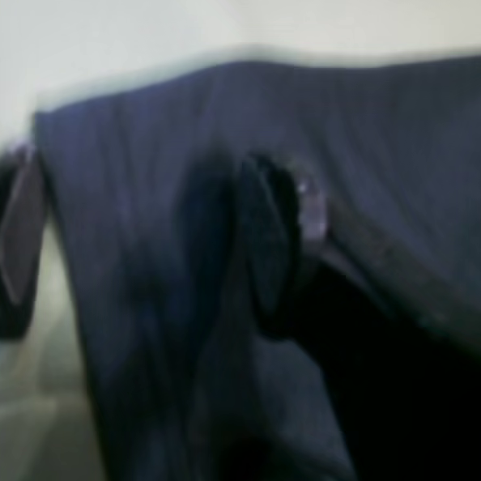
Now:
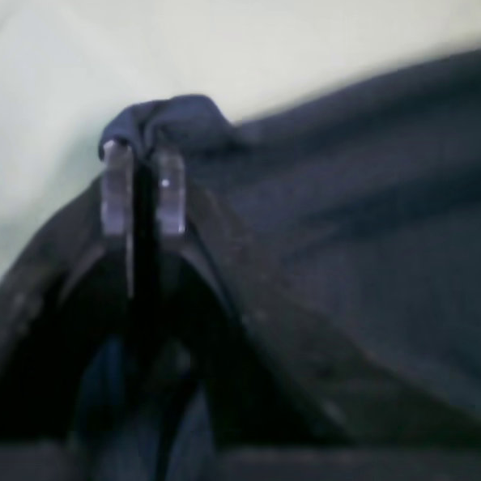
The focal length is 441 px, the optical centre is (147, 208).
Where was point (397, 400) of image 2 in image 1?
on the gripper
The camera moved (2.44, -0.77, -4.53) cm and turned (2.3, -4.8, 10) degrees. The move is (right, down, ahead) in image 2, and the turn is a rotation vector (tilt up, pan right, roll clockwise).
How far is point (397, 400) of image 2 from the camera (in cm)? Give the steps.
In image 1: it moves with the camera, so can't triangulate
Estimated depth ≈ 5.2 cm
